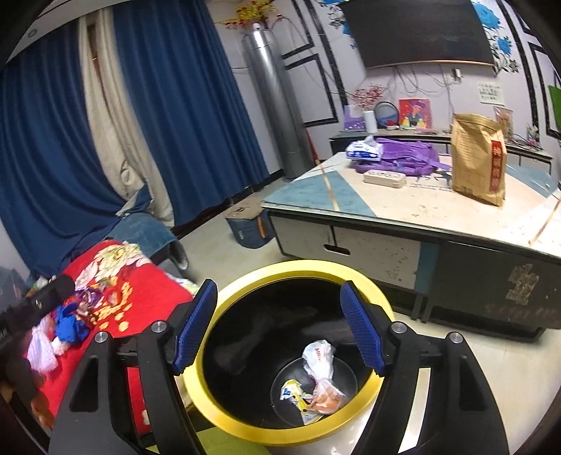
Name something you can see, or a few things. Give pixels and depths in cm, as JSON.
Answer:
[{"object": "bin", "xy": [210, 396], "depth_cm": 18.9}, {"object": "wrappers", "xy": [321, 385], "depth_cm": 32.4}]

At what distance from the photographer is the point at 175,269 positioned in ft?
3.39

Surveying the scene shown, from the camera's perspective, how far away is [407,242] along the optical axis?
500 millimetres

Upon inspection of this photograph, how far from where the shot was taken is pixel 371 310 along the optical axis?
0.278 ft

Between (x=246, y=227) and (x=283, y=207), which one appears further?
(x=246, y=227)

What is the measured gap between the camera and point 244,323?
1.118 ft

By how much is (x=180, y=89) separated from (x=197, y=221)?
134.4cm

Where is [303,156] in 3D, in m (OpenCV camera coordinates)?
(0.268, -0.804, 2.270)

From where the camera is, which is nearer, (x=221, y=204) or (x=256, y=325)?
(x=256, y=325)

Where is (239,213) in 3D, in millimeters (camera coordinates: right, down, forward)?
(-256, -107, 1376)

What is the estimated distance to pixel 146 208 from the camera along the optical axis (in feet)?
4.71

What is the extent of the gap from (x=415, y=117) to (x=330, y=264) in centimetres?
181.8

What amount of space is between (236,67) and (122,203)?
1859 mm

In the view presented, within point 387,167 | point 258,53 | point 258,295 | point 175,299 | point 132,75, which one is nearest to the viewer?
point 175,299

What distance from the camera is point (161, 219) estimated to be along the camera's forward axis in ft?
5.70

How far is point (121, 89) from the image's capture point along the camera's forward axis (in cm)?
114.2

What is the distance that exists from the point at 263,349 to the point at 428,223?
18.81 inches

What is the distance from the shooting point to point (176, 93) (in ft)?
4.99
